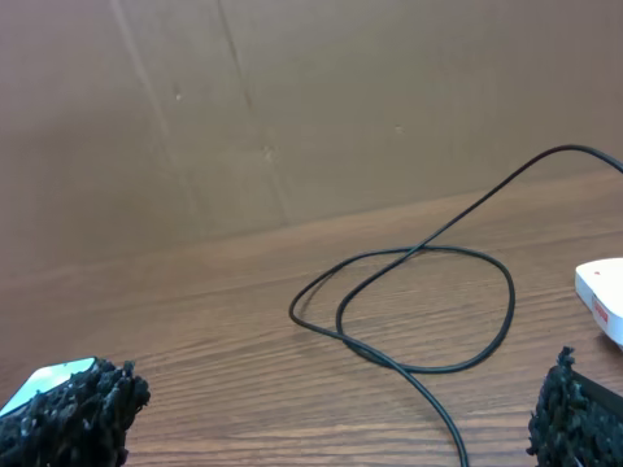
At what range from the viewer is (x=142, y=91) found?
2.005 ft

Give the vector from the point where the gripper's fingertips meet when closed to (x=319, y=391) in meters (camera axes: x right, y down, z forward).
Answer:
(0.001, 0.093, 0.246)

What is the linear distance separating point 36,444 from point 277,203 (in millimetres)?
590

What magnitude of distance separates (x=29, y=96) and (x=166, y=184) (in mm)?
229

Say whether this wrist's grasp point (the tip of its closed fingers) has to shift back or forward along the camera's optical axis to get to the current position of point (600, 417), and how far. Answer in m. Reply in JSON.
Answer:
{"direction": "back", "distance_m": 0.024}

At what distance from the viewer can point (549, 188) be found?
54.1 centimetres

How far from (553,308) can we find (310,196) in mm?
378

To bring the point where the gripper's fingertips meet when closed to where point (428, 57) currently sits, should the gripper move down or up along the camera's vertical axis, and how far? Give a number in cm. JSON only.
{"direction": "up", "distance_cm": 26.2}

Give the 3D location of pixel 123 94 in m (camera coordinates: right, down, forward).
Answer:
(-0.267, -0.200, 0.617)

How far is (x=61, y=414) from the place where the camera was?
0.074 meters

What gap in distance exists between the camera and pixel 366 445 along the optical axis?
28.6 centimetres

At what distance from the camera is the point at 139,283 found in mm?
620

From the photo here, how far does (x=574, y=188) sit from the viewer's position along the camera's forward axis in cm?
52.4

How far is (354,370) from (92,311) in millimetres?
400

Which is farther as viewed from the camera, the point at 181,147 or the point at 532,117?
the point at 181,147

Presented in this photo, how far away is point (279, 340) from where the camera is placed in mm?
414

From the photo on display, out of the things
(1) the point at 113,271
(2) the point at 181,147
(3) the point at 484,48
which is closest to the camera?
(3) the point at 484,48

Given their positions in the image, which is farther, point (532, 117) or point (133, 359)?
point (532, 117)

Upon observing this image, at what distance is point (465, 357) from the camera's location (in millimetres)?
330

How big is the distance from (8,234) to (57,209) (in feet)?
0.380

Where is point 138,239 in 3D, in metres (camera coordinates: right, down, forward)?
(-0.286, 0.010, 0.718)

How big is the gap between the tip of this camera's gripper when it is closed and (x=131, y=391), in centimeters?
4.6

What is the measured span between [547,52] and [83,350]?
2.182 feet

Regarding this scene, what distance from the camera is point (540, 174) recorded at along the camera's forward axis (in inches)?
22.56

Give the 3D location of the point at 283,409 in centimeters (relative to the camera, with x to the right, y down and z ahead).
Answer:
(-2.1, 13.9, 33.5)

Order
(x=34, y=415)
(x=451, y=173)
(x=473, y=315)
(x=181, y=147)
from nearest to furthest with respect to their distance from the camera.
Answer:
1. (x=34, y=415)
2. (x=473, y=315)
3. (x=451, y=173)
4. (x=181, y=147)

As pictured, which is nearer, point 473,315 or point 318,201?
point 473,315
